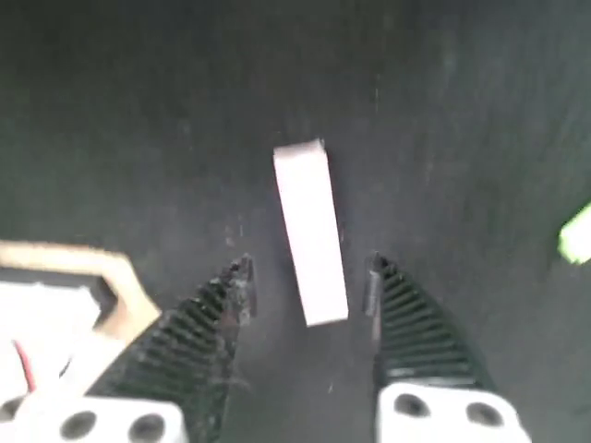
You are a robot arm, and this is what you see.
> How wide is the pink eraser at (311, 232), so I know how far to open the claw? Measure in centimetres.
~1.8 cm.
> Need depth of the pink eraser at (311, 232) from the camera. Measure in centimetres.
~15.0 cm.
